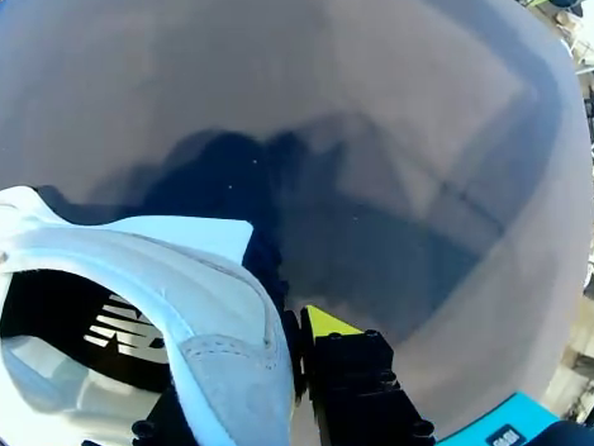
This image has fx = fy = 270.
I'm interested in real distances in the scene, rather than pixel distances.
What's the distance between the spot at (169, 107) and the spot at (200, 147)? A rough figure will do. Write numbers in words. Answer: Thirty-seven millimetres.
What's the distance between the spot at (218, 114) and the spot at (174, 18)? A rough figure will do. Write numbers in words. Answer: Ninety-two millimetres.
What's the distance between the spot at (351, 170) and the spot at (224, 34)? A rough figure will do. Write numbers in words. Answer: One hundred thirty-one millimetres.
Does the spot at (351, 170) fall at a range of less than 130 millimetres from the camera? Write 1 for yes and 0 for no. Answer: 0
